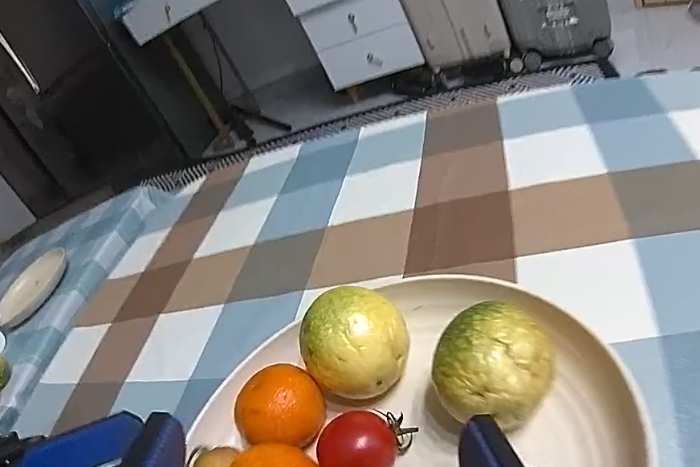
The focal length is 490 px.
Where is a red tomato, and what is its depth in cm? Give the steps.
Pixel: (359, 447)
Edge pixels: (317, 459), (398, 438)
Span in the image = sqrt((398 - 317)^2 + (459 - 438)^2) = 84 px
Real span ≈ 3.3 cm
Distance = focal length * real span / span in the image = 490 * 3.3 / 84 = 19.2 cm
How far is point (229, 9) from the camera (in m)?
1.907
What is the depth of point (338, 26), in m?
1.485
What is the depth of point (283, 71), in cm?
207.6
